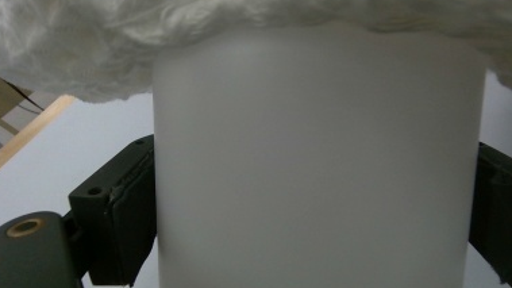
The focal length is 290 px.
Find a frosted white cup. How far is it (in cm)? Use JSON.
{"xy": [316, 183], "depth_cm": 5.9}
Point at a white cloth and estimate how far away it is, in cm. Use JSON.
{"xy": [269, 20], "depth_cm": 5.6}
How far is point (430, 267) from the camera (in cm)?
6.4
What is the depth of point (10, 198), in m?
0.280
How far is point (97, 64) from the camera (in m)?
0.072
